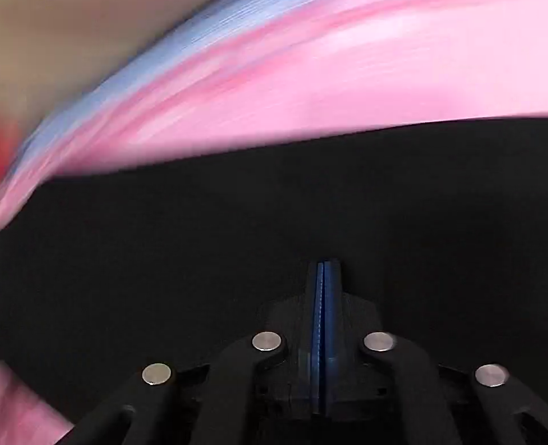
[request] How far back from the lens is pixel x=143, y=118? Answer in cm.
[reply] ~29.0 cm.
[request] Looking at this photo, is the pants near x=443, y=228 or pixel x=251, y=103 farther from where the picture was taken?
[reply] Pixel x=251, y=103.
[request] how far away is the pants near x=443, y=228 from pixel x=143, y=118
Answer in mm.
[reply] ~266 mm.
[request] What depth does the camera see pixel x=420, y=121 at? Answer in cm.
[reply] ~16.1 cm.
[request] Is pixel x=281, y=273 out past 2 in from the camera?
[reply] Yes.
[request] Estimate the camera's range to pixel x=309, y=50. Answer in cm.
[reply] ~23.4 cm.
